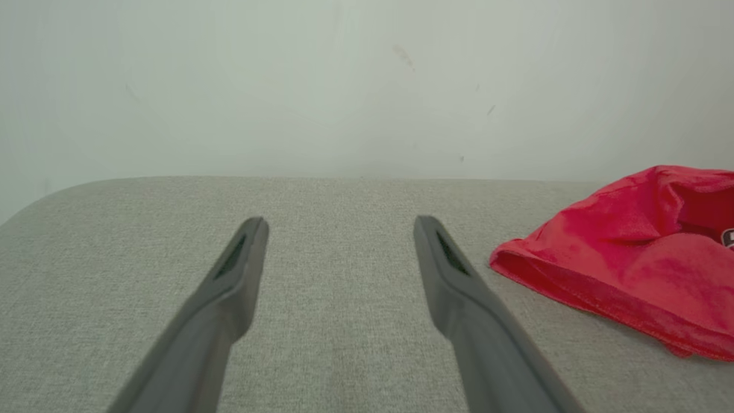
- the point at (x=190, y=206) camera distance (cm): 32
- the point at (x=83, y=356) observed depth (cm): 19
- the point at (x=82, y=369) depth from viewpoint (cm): 18
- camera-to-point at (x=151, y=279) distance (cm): 24
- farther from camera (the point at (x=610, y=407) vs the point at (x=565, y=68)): point at (x=565, y=68)
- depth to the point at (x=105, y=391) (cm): 17
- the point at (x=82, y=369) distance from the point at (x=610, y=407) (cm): 27
